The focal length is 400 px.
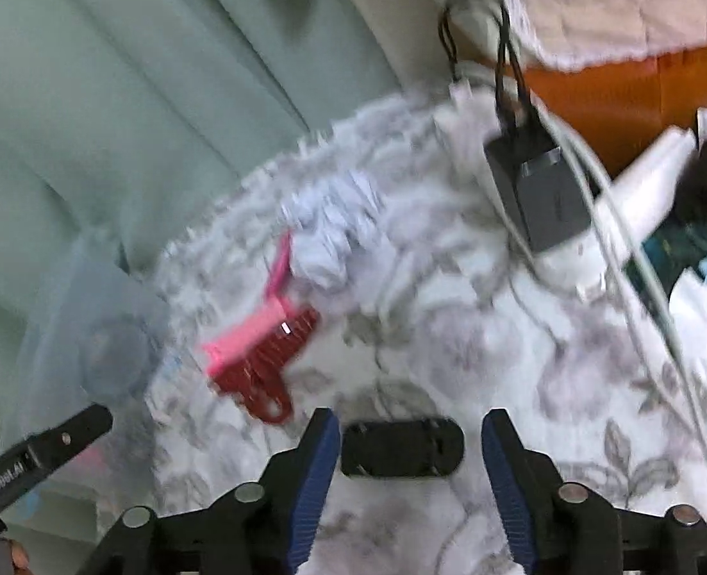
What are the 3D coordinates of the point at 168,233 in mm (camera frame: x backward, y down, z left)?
(-566, -88, 292)

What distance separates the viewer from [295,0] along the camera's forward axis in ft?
1.061

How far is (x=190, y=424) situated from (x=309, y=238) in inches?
8.39

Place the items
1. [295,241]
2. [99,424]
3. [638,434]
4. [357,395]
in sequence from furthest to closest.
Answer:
[295,241], [357,395], [99,424], [638,434]

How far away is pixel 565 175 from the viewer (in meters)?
0.158

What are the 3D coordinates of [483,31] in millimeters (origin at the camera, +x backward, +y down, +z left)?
(-216, -178, -82)

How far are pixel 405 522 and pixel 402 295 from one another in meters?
0.150

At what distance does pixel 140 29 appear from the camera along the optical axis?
298mm

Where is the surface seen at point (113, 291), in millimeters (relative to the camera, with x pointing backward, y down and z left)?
(-394, 0, 280)

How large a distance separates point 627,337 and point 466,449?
4.24 inches

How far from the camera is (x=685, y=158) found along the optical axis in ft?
0.713

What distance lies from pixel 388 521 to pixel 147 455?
0.975ft

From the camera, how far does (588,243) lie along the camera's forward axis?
190 millimetres

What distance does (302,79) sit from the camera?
1.325 feet

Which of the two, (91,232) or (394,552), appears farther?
(91,232)

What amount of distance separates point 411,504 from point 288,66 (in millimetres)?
428

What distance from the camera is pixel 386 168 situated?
0.363 metres

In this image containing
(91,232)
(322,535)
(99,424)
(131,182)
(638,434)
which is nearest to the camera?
(638,434)

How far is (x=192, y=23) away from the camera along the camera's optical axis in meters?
0.312

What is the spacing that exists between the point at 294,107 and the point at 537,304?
36.8 centimetres

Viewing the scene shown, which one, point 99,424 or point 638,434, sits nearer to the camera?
point 638,434

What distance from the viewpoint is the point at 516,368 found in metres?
0.201

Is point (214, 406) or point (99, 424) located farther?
point (214, 406)
